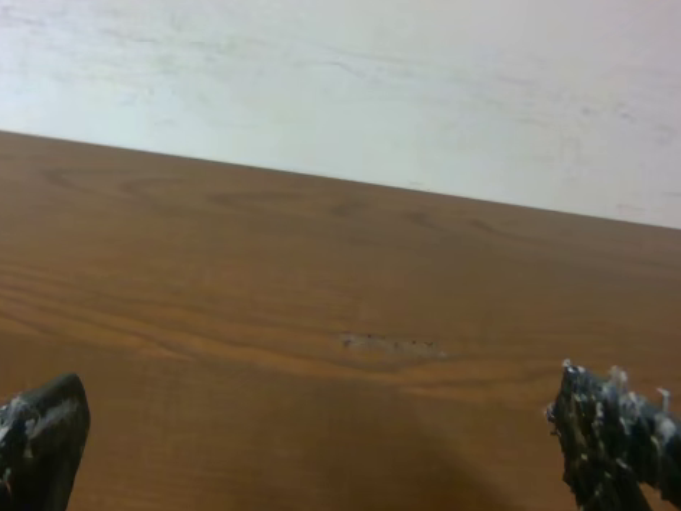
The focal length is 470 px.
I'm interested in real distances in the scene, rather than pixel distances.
Question: How much distance lies between point (587, 260) and point (432, 259), point to point? No need to be exact.
Answer: 19 cm

Question: Depth of point (329, 227) from the viewer? No need to be exact.
Answer: 50 cm

Question: Which has the larger depth value, point (432, 259) or point (312, 351)?
Answer: Point (432, 259)

Question: Depth estimate for point (587, 260), please. No need to be exact.
Answer: 53 cm

Question: what is distance of point (432, 260) to the camera
No need to be exact.
Answer: 48 cm

Question: Tell me the distance between the camera and point (537, 387). No need to be exact.
Answer: 35 cm

Question: Give me the range from the camera to point (453, 87). No need to be exact.
Answer: 54 cm

Question: I'm wondering how far point (453, 87) is from point (329, 227). No need to be exact.
Answer: 22 cm

